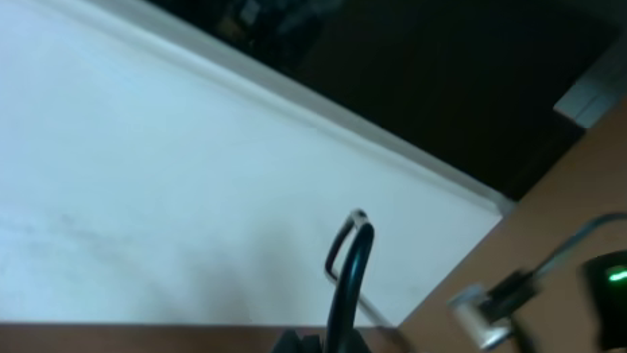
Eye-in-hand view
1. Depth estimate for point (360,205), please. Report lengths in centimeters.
65.8 cm
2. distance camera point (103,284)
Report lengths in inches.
20.3 in
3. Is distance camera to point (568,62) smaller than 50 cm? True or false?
False
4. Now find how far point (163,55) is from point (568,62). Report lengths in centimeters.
73.9 cm
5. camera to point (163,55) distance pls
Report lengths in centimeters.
38.7 cm
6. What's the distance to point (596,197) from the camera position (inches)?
31.1 in
